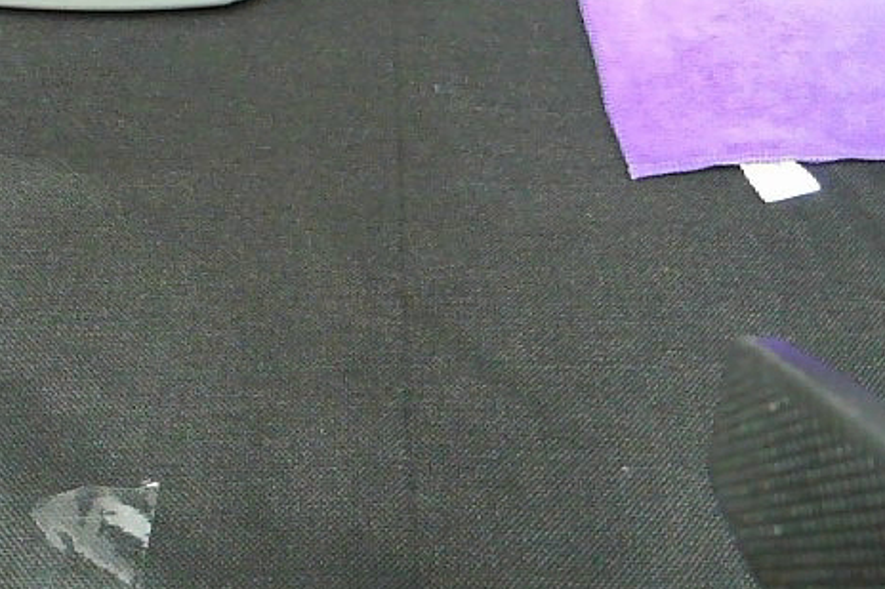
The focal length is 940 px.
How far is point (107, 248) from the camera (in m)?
0.375
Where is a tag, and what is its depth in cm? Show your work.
Location: (782, 182)
Edge pixels: (751, 183), (816, 179)
Span in the image = sqrt((816 - 751)**2 + (183 - 179)**2) = 65 px
Actual span ~ 2.7 cm
Distance = focal length * actual span / span in the image = 940 * 2.7 / 65 = 39.0 cm
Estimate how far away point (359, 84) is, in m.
0.429
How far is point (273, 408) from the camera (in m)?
0.332
